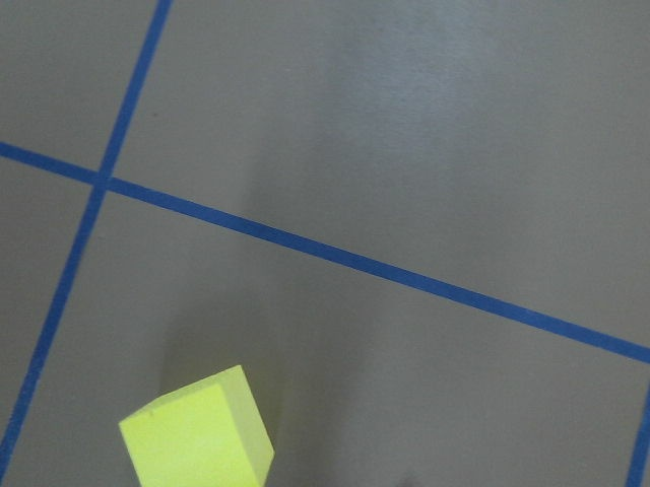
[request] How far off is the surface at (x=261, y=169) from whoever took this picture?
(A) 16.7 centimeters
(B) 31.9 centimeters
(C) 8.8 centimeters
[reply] (B)
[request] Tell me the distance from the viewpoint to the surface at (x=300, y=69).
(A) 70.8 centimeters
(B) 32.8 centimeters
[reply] (B)
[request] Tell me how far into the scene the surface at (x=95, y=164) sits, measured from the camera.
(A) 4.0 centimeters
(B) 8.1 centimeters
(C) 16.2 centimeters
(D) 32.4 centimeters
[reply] (D)
